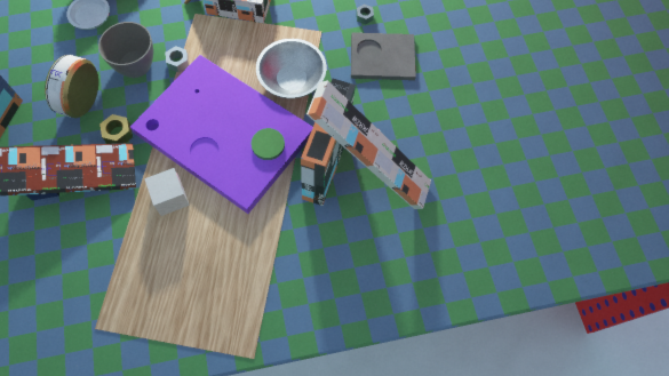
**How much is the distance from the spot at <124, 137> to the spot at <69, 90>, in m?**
0.095

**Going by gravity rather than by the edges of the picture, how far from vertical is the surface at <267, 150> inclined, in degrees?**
89

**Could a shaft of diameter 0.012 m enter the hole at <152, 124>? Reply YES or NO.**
YES

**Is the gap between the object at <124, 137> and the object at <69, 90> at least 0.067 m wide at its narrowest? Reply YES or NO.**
NO

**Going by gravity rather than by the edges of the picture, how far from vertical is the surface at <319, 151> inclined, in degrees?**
90

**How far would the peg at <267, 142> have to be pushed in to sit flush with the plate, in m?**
0.008

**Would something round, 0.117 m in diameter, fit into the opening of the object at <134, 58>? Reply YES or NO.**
NO

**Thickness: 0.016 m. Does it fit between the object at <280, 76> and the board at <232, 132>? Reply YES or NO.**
NO

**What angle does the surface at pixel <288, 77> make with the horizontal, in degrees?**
0

